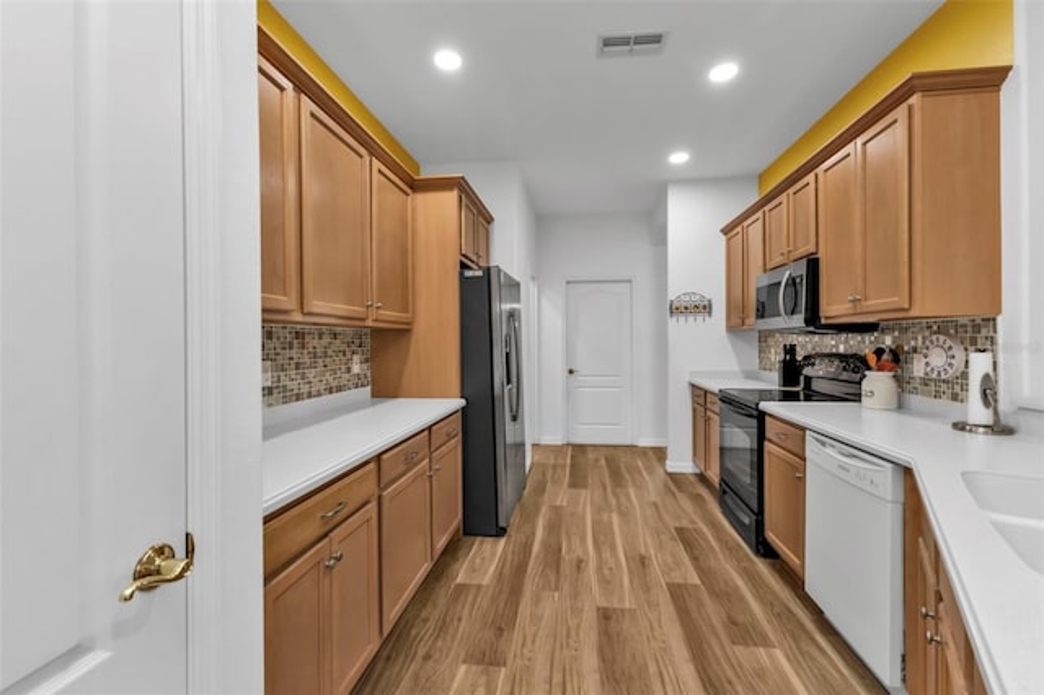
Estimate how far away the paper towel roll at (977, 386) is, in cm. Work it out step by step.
Endpoints: (980, 351), (980, 426)
Physical size ≈ 29.6 cm
Size in pixels = 426 − 351 = 75 px
Focal length ≈ 440 px
Depth = focal length × physical size ÷ size in pixels = 440 × 29.6 ÷ 75 = 173.7 cm
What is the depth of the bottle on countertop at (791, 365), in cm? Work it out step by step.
Endpoints: (790, 343), (789, 387)
Physical size ≈ 34.9 cm
Size in pixels = √((790 − 789)² + (387 − 343)²) = 44 px
Depth = focal length × physical size ÷ size in pixels = 440 × 34.9 ÷ 44 = 349.0 cm
